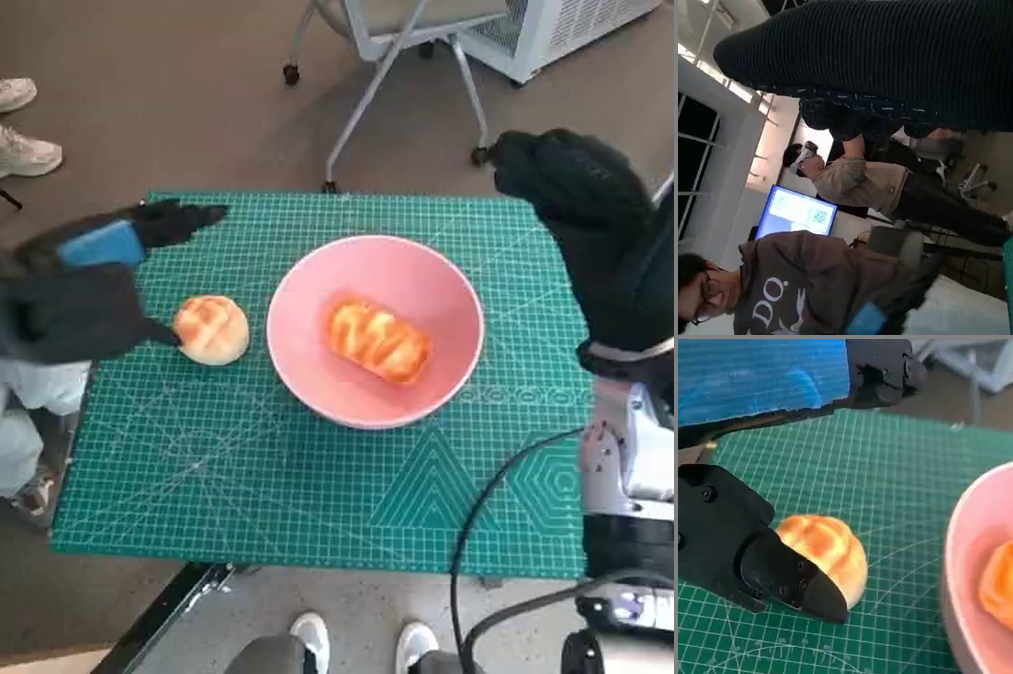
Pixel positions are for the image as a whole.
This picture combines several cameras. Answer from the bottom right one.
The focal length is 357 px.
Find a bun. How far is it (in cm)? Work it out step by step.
Position in the image: (830, 544)
Opposite edges: (797, 515), (864, 585)
Span in pixels = sqrt((864 - 797)^2 + (585 - 515)^2) = 97 px
True span ≈ 7.2 cm
Depth = focal length * true span / span in pixels = 357 * 7.2 / 97 = 26.5 cm
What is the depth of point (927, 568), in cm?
30.0
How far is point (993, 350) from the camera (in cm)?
126.3
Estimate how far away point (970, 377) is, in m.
1.380
